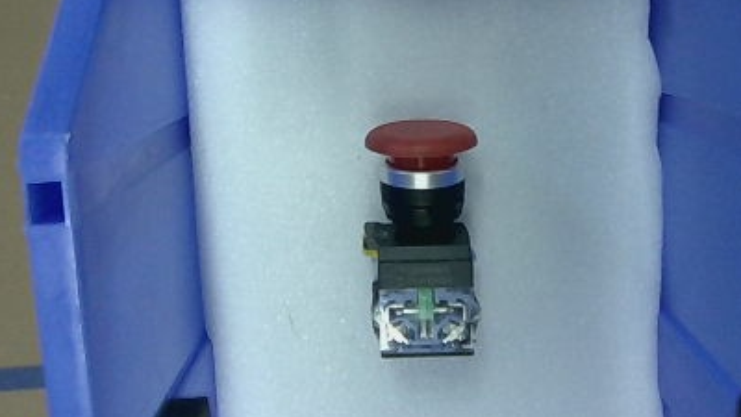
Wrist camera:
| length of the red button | 3.5 cm |
